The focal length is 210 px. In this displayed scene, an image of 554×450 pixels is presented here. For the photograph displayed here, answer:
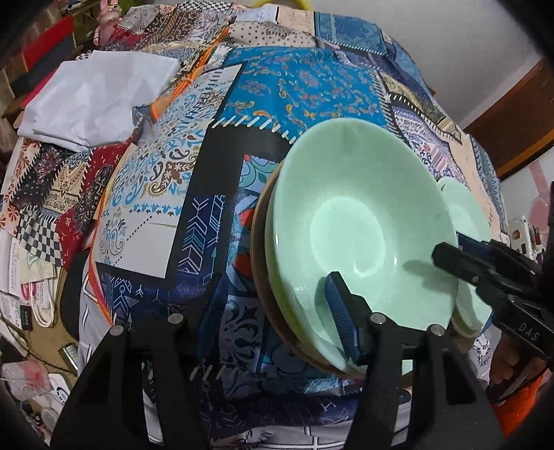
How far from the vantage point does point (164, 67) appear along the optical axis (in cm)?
31.3

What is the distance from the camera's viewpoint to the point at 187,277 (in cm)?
11.0

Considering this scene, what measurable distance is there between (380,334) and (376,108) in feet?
0.933

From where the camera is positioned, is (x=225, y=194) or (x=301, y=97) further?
(x=301, y=97)

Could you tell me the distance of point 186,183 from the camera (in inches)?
5.29

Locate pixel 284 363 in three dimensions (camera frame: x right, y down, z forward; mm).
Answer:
(5, 92, 118)

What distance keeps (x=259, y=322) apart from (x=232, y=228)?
0.057m

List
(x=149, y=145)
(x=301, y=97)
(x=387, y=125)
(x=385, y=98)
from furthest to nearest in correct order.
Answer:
(x=385, y=98) → (x=387, y=125) → (x=301, y=97) → (x=149, y=145)

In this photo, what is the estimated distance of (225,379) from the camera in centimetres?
11.5

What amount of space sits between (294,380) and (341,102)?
28.1 cm

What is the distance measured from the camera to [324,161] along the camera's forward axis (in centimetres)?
11.7

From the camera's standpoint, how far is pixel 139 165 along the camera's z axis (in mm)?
157

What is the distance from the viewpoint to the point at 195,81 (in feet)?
0.712

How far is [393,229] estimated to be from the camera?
14.3 cm

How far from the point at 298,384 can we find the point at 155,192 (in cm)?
17.4

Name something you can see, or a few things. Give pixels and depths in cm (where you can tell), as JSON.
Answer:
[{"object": "brown plate", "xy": [258, 249]}, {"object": "folded white cloth", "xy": [97, 97]}, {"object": "patchwork-covered table", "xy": [312, 87], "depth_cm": 21.1}]

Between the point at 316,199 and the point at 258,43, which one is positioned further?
the point at 258,43

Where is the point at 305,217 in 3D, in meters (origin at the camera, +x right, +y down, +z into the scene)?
(0.016, -0.004, 0.124)
